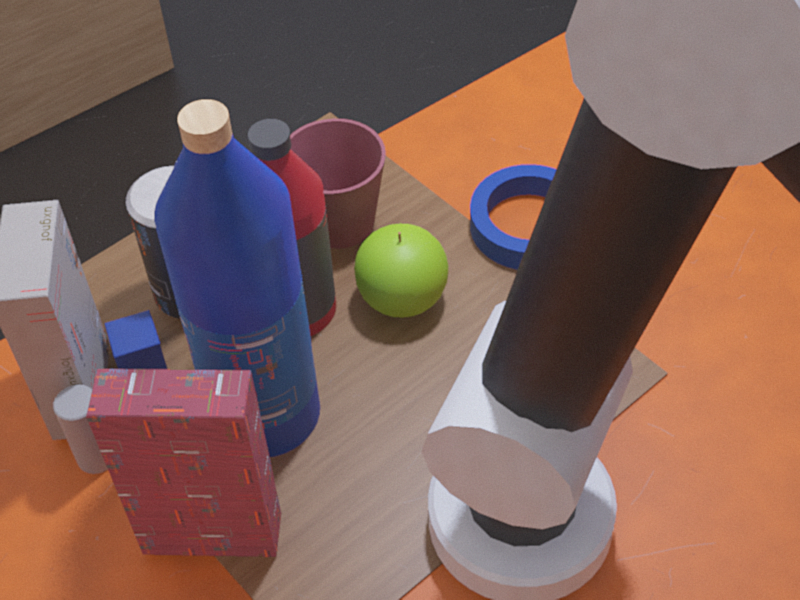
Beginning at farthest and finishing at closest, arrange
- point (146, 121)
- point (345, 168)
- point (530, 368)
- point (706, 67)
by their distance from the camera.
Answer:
point (146, 121) → point (345, 168) → point (530, 368) → point (706, 67)

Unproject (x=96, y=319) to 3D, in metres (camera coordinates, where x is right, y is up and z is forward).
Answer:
(-0.241, -0.015, 0.987)

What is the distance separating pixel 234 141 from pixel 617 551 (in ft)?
1.324

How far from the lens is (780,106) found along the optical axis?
1.547 ft

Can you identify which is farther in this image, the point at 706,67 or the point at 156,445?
the point at 156,445

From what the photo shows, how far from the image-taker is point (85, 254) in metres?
2.215

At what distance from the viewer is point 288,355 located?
87.4cm

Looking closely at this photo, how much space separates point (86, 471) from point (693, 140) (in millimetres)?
607

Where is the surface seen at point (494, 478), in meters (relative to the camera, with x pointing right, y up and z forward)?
(0.058, -0.110, 0.769)

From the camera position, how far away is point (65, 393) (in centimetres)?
90.9

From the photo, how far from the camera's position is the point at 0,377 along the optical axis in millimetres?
1014

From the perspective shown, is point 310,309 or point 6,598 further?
point 310,309

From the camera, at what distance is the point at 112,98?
2.476m

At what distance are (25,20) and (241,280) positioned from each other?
5.347 ft

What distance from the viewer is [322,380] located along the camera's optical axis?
0.998 m

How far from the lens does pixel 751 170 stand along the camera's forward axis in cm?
113.3

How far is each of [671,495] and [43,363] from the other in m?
0.470

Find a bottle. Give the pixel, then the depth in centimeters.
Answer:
(239, 272), 78.6 centimeters
